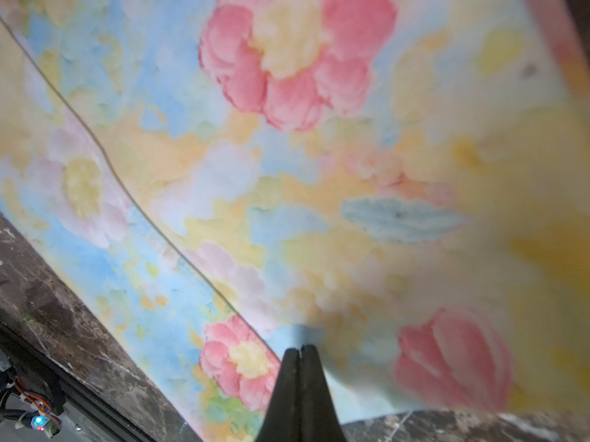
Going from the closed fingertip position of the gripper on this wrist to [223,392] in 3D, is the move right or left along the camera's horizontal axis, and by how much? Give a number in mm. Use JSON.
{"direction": "left", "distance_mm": 46}

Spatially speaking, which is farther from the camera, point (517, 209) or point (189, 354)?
point (189, 354)

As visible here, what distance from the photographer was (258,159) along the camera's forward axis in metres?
0.088

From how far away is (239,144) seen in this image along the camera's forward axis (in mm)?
88

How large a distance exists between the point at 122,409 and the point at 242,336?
21.9cm

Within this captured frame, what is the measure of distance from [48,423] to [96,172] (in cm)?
34.0

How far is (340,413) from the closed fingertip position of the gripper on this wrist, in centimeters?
5.2

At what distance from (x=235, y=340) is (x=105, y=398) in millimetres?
231

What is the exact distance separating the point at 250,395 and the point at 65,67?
17.8 cm

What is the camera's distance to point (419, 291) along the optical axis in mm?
84

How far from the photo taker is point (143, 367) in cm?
19.4

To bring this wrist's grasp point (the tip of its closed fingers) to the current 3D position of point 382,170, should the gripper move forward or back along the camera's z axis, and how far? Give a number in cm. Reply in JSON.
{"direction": "back", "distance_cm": 2.1}

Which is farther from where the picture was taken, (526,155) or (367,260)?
(367,260)

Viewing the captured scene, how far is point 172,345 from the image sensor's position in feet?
0.522

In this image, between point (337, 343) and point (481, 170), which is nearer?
point (481, 170)

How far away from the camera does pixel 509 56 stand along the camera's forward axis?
0.185ft

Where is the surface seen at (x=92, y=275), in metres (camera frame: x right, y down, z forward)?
(-0.135, 0.034, 0.170)

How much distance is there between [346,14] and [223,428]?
225mm

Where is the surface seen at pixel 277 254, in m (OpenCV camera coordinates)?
(-0.007, 0.013, 0.100)

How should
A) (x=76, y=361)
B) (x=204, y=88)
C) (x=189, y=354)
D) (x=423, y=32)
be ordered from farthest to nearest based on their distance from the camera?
(x=76, y=361) → (x=189, y=354) → (x=204, y=88) → (x=423, y=32)

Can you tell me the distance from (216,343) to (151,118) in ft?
0.360

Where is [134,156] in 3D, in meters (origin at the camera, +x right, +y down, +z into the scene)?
(-0.070, -0.027, 0.111)

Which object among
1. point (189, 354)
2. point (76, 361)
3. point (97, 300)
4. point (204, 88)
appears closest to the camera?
point (204, 88)

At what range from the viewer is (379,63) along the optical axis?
2.56 inches

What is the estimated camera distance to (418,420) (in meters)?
0.105

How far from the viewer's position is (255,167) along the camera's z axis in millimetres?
89

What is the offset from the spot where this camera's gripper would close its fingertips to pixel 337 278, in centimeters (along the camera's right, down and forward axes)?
(1.5, -2.9, 0.0)
